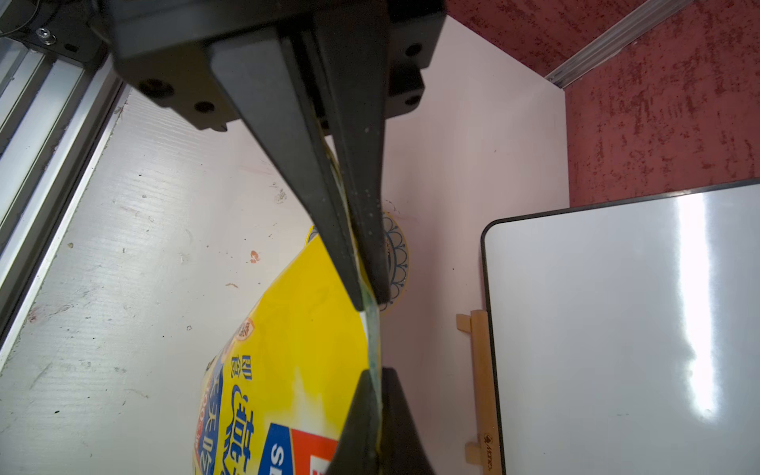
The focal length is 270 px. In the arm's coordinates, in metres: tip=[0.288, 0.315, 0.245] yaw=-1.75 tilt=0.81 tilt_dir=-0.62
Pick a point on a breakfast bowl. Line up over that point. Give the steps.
Breakfast bowl: at (398, 254)
Going straight down, the gripper lands at: (292, 331)
Offset right in the picture ≈ 0.108 m
Offset up in the picture ≈ 0.083 m
Picture right, in the arm's axes = (cos(yaw), sin(yaw)) = (cos(-1.75), sin(-1.75)) = (-0.178, -0.984)
Picture up, in the arm's axes = (-sin(yaw), cos(yaw)) = (0.984, -0.178)
Move = offset right × picture right + offset up × picture up = 0.108 × (-0.178, -0.984) + 0.083 × (0.984, -0.178) = (0.062, -0.121) m
Goal = tip + move = (0.288, 0.315) + (0.062, -0.121) = (0.350, 0.194) m
Length of the move = √(0.062² + (-0.121)²) = 0.136 m
Lined up already (within 0.02 m)? 0.136 ≥ 0.02, so no
